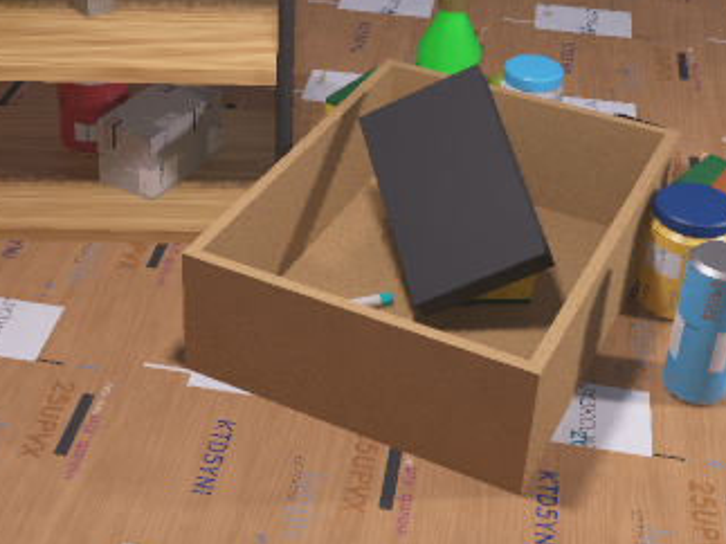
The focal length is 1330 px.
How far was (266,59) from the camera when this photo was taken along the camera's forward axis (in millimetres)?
1192

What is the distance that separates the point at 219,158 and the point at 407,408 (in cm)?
44.9

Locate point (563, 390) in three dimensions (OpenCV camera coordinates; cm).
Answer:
(15.7, 9.2, 107.7)

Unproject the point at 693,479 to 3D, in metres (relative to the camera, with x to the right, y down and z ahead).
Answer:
(0.253, 0.159, 1.065)

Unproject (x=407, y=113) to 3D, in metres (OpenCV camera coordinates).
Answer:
(0.042, -0.147, 1.235)

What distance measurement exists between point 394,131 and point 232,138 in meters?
0.253

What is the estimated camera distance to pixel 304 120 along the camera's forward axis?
4.892ft

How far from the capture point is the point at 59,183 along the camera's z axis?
1.330 meters

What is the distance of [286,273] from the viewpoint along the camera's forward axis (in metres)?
1.248

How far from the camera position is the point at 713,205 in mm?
1189

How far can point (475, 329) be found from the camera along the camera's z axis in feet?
3.924

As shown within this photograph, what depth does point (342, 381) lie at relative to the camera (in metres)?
1.058

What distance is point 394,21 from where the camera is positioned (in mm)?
1714

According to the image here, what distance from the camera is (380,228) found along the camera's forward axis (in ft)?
4.323
